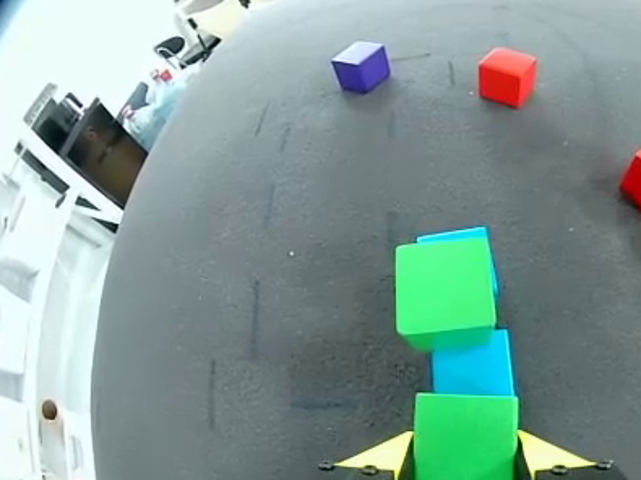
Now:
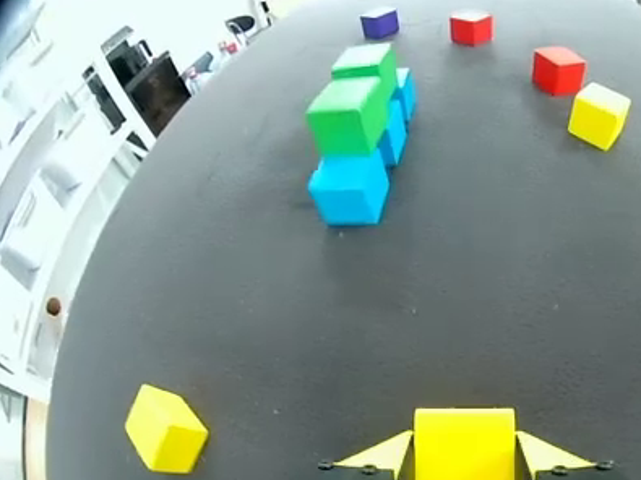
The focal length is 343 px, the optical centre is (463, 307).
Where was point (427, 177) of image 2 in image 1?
[554, 421]
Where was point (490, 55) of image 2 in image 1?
[548, 128]
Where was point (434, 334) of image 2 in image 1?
out of view
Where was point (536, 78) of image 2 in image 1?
[629, 187]
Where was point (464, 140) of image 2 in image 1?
[581, 341]
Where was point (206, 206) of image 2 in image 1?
[239, 458]
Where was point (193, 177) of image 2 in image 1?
[187, 391]
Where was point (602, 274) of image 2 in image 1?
out of view
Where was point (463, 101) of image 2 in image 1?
[553, 249]
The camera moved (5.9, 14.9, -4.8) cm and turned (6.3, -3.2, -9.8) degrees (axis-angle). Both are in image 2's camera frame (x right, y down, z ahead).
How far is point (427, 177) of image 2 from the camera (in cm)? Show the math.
In image 1: (554, 421)
Lens distortion: too large to triangulate
Estimated depth ≈ 18.5 cm
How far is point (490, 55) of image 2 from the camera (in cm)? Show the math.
In image 1: (548, 128)
Lens distortion: too large to triangulate
Estimated depth ≈ 25.3 cm
